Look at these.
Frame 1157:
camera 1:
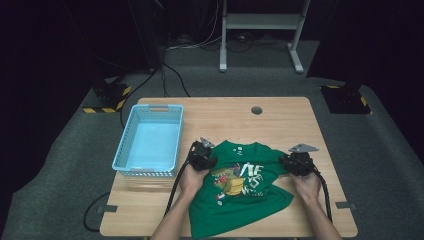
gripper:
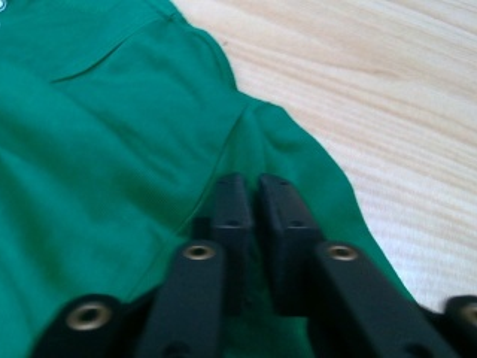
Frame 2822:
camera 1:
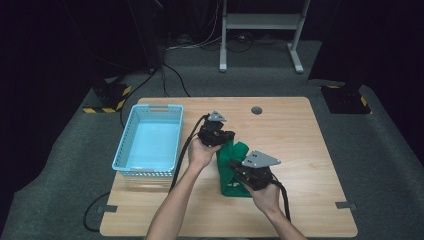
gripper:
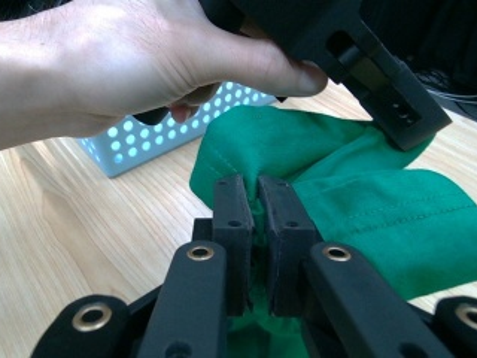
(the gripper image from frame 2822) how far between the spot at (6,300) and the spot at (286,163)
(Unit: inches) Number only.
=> 8.6
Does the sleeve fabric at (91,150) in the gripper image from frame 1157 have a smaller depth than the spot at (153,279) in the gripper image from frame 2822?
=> Yep.
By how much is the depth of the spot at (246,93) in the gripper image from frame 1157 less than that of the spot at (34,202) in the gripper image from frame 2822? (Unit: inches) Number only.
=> 5.8
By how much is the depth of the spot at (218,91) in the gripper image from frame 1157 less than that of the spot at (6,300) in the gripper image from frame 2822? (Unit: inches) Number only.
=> 3.5
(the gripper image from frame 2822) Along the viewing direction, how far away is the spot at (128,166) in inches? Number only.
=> 12.2
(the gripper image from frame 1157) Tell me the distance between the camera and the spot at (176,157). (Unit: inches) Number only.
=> 4.2
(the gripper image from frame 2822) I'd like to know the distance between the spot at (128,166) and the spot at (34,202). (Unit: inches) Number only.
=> 3.5
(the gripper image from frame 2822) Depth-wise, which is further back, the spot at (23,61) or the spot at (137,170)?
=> spot at (137,170)
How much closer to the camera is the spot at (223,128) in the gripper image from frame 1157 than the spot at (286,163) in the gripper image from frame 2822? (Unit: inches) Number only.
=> 0.9
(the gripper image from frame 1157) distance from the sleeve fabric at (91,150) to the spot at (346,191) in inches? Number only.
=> 3.3
